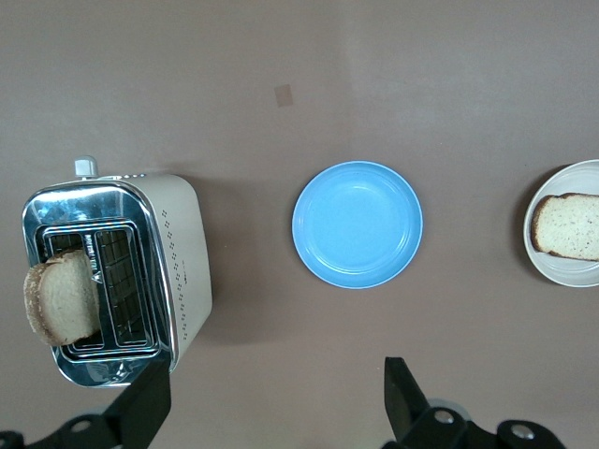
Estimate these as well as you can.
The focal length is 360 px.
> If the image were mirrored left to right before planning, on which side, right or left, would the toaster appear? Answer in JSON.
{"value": "right"}
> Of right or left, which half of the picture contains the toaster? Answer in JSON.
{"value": "left"}
